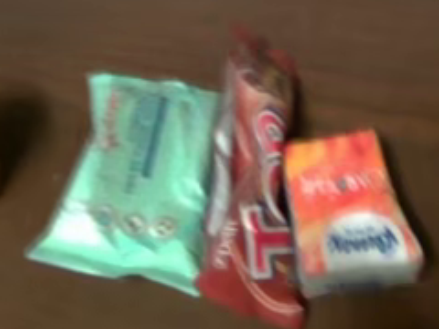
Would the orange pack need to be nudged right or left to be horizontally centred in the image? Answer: left
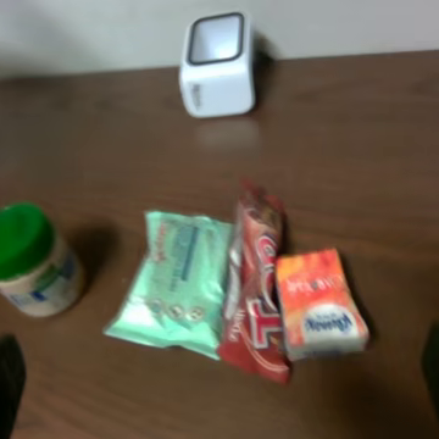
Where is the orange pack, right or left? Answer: right
